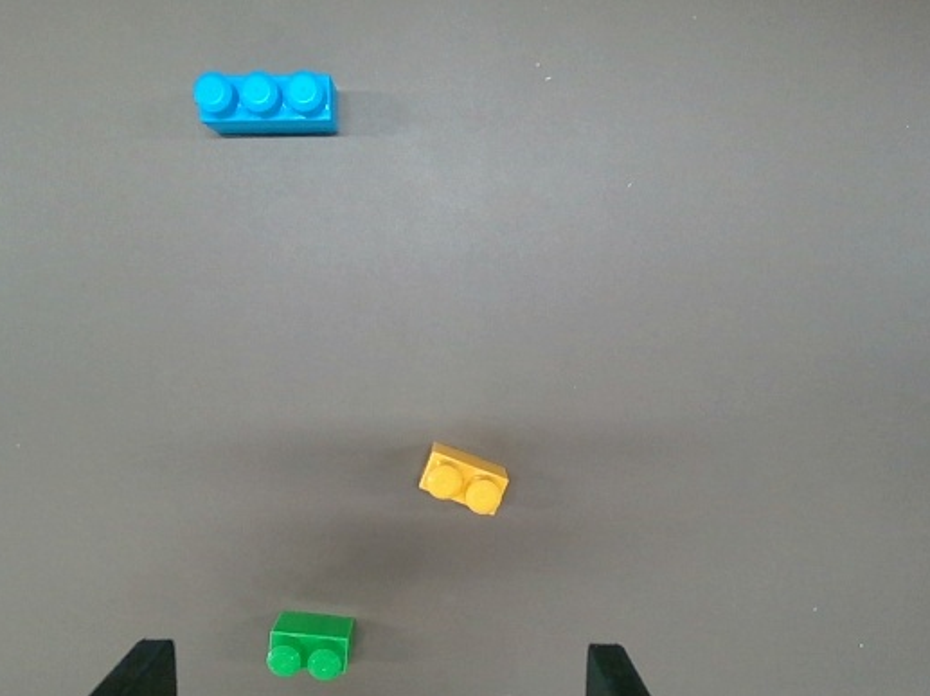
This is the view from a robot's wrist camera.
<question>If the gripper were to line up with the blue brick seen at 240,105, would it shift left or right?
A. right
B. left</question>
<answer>B</answer>
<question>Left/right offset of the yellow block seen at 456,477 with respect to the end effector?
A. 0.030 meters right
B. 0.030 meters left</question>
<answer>A</answer>
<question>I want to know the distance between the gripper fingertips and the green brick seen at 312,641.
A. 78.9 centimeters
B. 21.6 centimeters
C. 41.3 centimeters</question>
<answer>C</answer>
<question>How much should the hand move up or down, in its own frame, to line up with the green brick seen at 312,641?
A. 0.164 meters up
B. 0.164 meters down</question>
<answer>B</answer>
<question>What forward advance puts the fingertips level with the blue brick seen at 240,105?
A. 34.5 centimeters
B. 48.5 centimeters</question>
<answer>A</answer>
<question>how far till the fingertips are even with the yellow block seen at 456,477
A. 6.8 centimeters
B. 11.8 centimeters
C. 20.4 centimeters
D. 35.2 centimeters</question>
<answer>D</answer>
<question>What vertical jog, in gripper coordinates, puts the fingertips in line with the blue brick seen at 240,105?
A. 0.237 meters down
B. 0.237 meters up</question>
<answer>B</answer>
